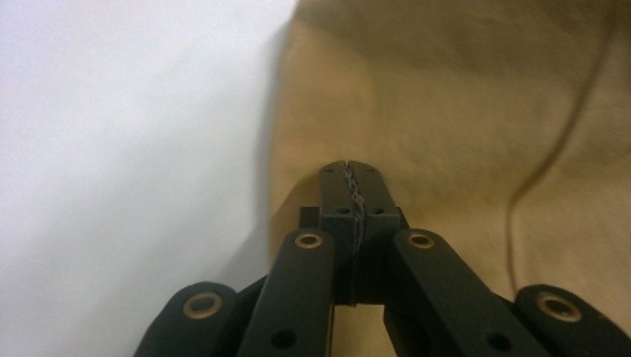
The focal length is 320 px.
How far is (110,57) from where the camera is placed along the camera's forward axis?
0.376 feet

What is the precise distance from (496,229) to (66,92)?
0.535 ft

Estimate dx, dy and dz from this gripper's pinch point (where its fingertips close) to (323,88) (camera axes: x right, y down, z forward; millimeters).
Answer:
(-7, -39, 0)

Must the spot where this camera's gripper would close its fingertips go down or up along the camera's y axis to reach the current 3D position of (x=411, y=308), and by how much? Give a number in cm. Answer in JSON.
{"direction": "down", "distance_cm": 2.0}

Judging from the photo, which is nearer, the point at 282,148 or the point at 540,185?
the point at 282,148

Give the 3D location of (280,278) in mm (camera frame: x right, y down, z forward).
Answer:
(-7, 19, 63)

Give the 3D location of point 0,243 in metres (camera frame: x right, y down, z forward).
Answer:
(-0.090, 0.018, 0.092)

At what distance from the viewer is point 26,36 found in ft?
0.369

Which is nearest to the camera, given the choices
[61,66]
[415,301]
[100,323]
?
[415,301]

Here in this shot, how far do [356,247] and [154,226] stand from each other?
0.062 m

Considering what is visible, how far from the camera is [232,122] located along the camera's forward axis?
114 mm

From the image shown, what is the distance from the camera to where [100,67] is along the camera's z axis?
0.112 meters

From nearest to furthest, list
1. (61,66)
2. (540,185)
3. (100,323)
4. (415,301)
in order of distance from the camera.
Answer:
(415,301) → (100,323) → (61,66) → (540,185)

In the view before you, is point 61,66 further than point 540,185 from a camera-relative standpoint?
No

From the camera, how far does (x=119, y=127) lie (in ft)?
0.348

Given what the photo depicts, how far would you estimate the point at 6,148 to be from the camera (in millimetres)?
99

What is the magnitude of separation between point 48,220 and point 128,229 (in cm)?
2.3

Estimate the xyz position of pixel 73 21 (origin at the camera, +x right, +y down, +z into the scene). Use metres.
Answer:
(-0.089, -0.058, 0.118)

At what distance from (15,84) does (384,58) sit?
131mm

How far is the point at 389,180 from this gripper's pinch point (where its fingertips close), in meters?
0.023

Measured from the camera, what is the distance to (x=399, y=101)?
0.134 meters

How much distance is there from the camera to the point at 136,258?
96 millimetres

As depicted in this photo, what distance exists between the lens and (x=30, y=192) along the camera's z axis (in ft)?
0.316

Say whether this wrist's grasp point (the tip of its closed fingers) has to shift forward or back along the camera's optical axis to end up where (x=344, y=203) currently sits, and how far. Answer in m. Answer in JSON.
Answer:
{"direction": "back", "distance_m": 0.028}

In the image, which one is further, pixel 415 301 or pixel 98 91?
pixel 98 91

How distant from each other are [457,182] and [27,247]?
0.143 m
